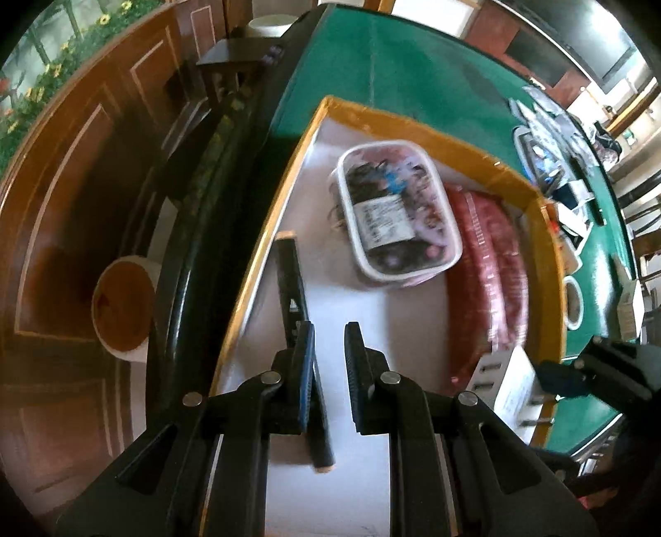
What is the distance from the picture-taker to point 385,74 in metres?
0.245

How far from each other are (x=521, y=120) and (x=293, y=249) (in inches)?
17.25

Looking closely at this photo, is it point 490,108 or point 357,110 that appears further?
point 490,108

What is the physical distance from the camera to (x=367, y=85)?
0.231m

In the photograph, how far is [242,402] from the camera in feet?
0.213

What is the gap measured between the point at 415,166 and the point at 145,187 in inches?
42.54

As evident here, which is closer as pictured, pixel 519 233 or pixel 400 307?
pixel 400 307

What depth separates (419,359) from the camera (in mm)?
145

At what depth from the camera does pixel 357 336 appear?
10.4cm

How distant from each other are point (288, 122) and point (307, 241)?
122 mm

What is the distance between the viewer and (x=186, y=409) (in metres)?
0.059

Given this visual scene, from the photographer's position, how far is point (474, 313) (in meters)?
0.139

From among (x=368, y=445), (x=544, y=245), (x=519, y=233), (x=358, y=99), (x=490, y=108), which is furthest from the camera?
(x=490, y=108)

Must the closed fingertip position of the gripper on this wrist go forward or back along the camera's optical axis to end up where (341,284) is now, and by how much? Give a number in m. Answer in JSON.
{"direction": "forward", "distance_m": 0.025}

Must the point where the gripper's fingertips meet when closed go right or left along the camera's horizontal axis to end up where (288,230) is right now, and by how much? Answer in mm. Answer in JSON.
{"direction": "left", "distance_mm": 24}

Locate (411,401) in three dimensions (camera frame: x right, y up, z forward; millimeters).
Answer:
(25, -40, 66)

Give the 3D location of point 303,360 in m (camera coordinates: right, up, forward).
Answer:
(-0.009, -0.033, 0.089)

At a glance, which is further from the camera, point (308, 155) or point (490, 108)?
point (490, 108)

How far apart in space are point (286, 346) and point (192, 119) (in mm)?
1363

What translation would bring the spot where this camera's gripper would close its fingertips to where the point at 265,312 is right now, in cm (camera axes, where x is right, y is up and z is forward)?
(-3.5, 1.0, 1.3)

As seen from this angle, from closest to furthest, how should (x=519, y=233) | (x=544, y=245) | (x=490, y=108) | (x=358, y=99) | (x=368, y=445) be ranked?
1. (x=368, y=445)
2. (x=544, y=245)
3. (x=519, y=233)
4. (x=358, y=99)
5. (x=490, y=108)

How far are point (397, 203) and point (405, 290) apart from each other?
5.5 cm

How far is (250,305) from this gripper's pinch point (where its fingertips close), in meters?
0.044

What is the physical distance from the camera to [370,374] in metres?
0.080

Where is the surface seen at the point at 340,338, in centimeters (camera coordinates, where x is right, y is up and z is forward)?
(0.8, -4.0, 14.6)

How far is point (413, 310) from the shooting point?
15.4cm

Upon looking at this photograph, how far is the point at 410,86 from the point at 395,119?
0.152m
